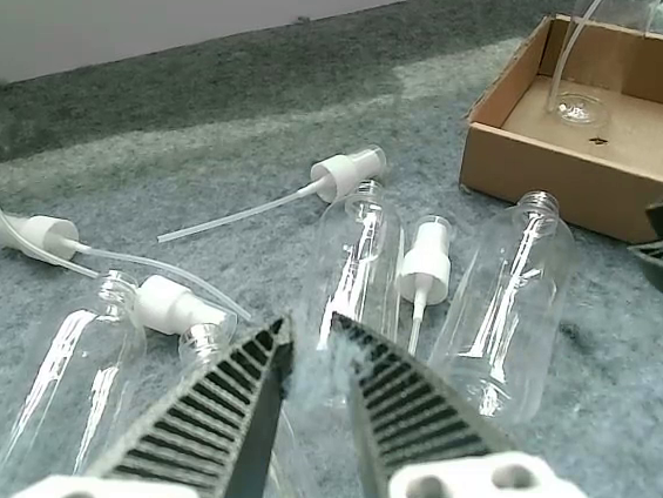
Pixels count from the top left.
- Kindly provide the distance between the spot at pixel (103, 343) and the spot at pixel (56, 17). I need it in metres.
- Looks like 0.269 m.
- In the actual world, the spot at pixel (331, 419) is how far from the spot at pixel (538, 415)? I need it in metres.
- About 0.080 m apart.
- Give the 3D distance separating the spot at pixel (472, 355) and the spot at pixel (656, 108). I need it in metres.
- Roughly 0.239 m.
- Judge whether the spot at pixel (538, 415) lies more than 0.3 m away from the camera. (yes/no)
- No.
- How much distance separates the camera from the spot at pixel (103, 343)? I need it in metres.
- 0.231 m, roughly.
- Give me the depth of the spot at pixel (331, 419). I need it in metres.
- I'd say 0.208 m.
